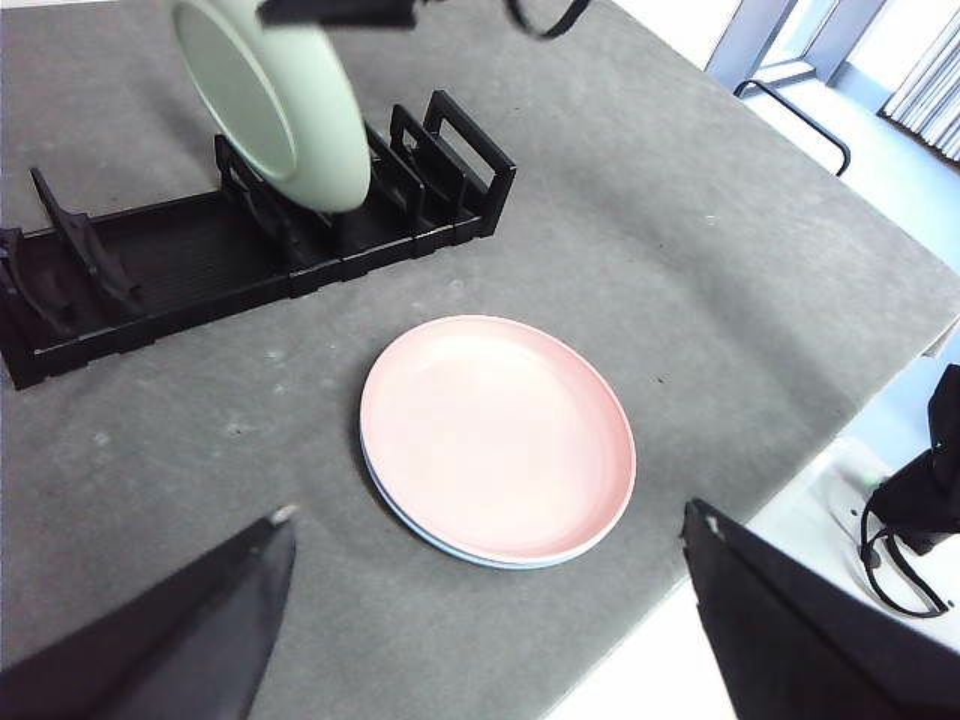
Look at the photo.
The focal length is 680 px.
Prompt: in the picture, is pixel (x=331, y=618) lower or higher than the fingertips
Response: lower

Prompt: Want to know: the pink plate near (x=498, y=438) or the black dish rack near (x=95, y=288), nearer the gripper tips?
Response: pink plate

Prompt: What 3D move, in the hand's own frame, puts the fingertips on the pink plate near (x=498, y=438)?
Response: right: 0.004 m / down: 0.161 m / forward: 0.350 m

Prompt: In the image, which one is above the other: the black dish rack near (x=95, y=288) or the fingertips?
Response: the black dish rack near (x=95, y=288)

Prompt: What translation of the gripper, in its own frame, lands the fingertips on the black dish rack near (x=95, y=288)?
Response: left: 0.273 m / down: 0.047 m / forward: 0.353 m

